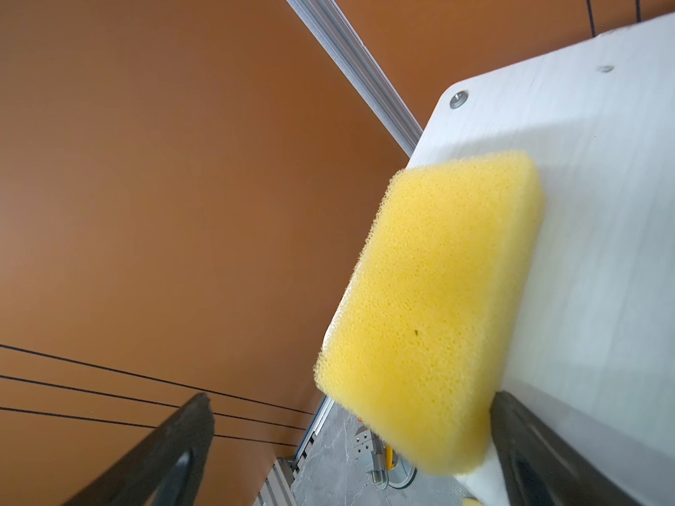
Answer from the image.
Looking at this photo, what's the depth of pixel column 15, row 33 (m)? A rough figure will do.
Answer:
About 0.32 m from the camera.
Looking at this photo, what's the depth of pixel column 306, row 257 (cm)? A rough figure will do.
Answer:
57 cm or so.
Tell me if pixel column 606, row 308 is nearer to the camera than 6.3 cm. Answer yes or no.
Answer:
No.
